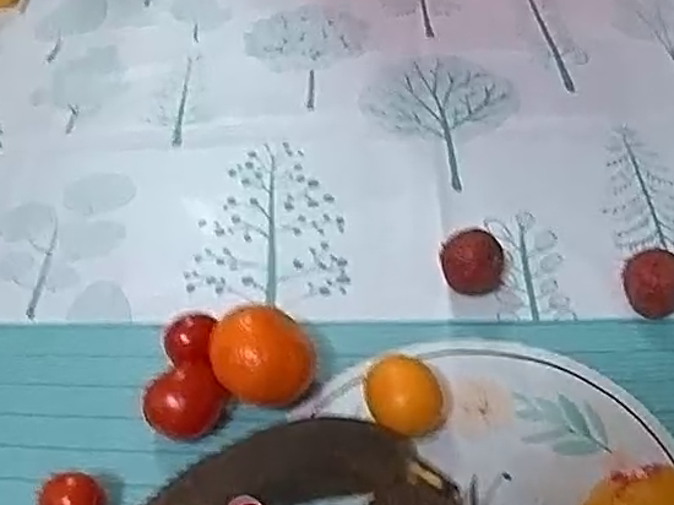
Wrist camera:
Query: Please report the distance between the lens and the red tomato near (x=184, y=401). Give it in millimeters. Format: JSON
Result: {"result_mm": 306}
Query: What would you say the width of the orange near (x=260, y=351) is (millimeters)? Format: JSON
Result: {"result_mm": 44}
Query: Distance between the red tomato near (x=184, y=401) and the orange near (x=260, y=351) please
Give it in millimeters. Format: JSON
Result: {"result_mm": 38}
